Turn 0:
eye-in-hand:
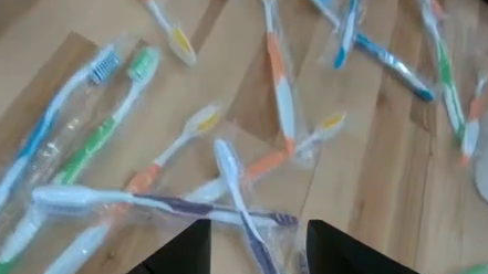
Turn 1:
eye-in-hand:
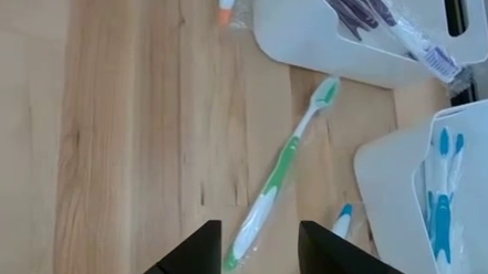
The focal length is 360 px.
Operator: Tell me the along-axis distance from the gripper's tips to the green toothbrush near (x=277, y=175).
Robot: About 16.8 centimeters along the axis.
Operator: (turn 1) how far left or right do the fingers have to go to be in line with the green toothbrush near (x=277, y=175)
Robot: I'd say 2.9 centimeters right.
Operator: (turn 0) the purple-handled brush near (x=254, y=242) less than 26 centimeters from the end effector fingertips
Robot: yes
